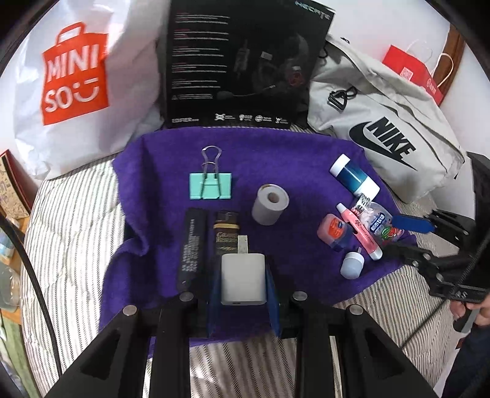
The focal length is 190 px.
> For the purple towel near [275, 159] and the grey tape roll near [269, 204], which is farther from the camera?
Checking the purple towel near [275, 159] against the grey tape roll near [269, 204], the farther from the camera turns out to be the purple towel.
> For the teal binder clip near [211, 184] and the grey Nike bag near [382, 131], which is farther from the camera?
Checking the teal binder clip near [211, 184] against the grey Nike bag near [382, 131], the farther from the camera turns out to be the grey Nike bag.
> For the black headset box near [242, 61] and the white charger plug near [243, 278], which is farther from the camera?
Checking the black headset box near [242, 61] against the white charger plug near [243, 278], the farther from the camera turns out to be the black headset box.
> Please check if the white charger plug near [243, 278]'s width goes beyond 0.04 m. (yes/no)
no
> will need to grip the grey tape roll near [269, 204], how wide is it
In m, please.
Measured across, the grey tape roll near [269, 204] comes to 0.027 m.
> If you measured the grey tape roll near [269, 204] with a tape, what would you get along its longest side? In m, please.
A ruler laid along the grey tape roll near [269, 204] would read about 0.041 m.
